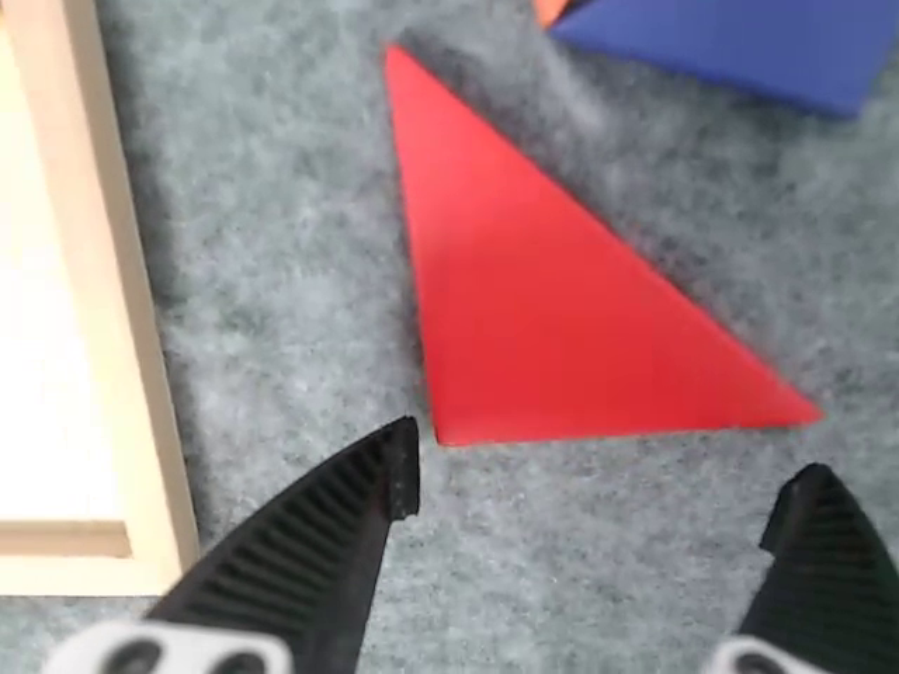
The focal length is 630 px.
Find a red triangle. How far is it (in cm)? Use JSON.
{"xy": [556, 336], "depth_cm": 11.2}
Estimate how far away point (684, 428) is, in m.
0.12
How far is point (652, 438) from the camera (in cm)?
12.5
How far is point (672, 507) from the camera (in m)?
0.13
